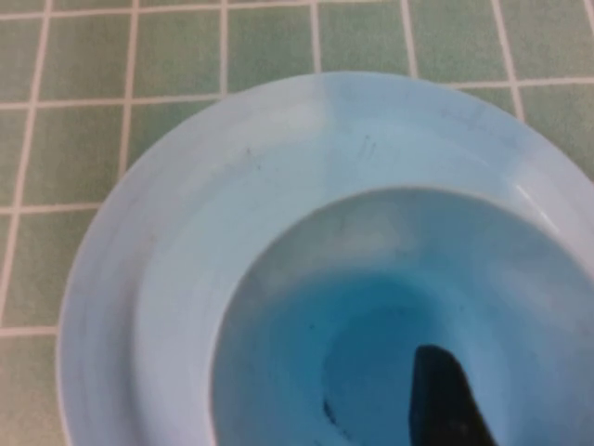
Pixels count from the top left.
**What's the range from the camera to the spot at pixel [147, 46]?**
about 22.6 cm

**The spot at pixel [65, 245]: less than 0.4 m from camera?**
yes

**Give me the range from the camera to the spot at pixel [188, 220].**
about 19.1 cm

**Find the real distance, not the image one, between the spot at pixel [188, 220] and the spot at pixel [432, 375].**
about 11.4 cm

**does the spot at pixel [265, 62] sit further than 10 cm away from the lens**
yes

